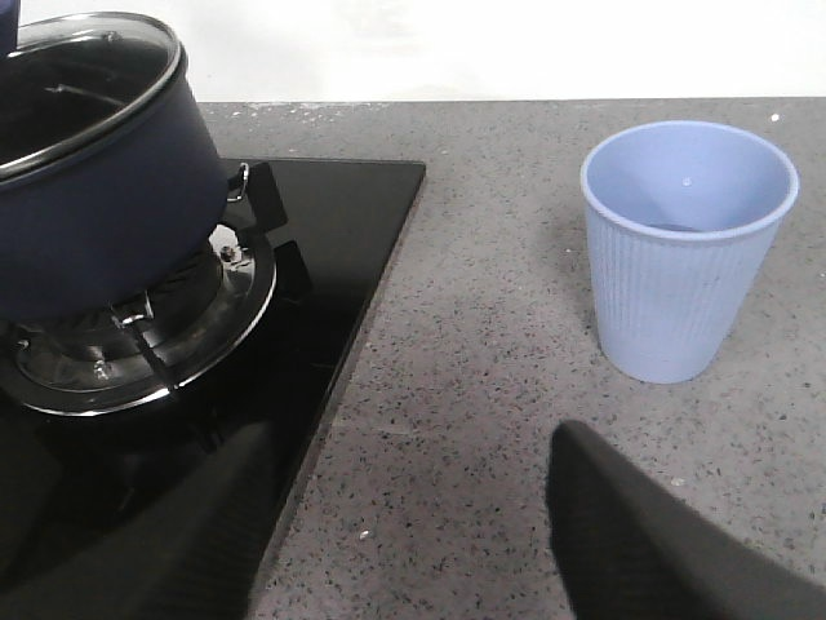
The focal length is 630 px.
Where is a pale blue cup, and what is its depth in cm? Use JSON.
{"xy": [684, 246], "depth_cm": 23.3}
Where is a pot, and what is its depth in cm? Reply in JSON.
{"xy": [92, 194], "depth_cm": 28.0}
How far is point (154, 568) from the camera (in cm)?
6.9
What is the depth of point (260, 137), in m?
0.550
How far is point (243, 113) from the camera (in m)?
0.583
